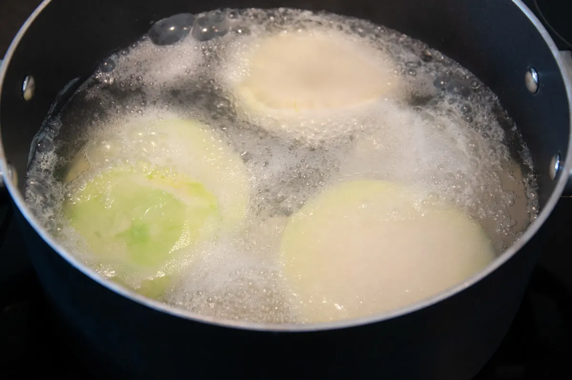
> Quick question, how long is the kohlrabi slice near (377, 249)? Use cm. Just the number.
8.3
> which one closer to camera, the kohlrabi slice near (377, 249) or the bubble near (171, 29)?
kohlrabi slice
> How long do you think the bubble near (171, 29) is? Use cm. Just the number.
2.5
